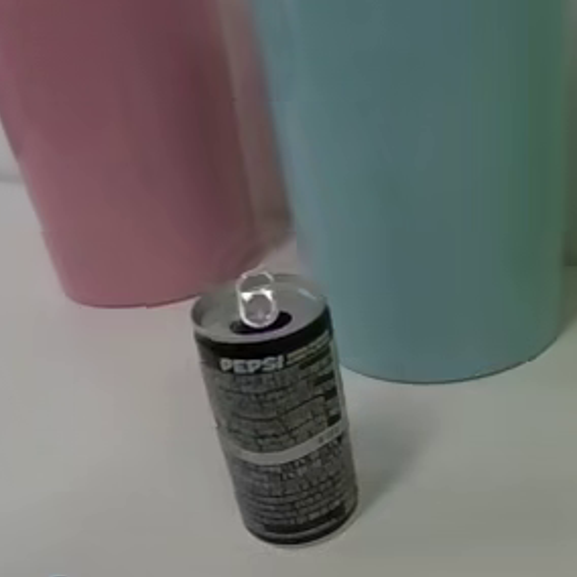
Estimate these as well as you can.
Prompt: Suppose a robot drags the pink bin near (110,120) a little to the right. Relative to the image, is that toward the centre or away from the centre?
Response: Toward the centre

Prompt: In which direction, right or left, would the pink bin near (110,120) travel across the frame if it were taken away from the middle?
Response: Left

